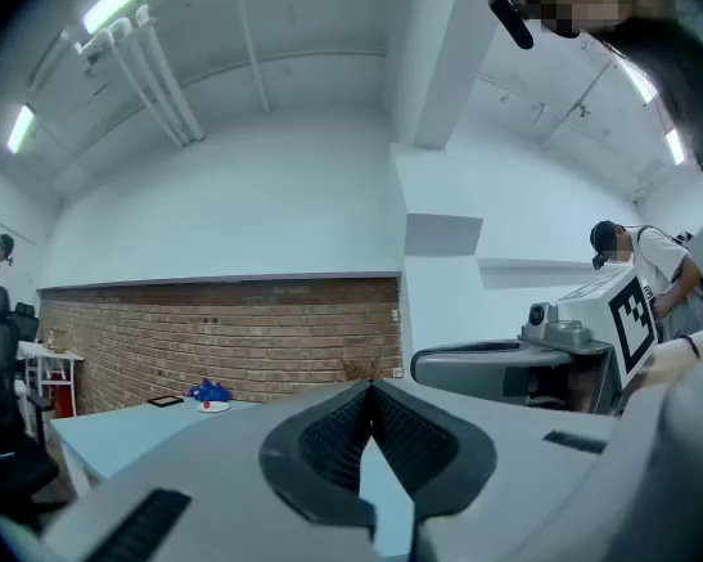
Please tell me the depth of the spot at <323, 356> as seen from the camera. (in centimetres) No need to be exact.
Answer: Depth: 97 cm.
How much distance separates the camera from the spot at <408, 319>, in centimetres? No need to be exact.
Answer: 88 cm.
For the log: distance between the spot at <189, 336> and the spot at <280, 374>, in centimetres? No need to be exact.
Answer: Best guess: 65 cm.
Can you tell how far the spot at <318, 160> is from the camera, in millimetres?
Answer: The spot at <318, 160> sits about 1209 mm away.
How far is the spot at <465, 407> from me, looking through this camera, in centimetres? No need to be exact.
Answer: 7 cm or so.
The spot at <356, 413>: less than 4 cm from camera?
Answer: no
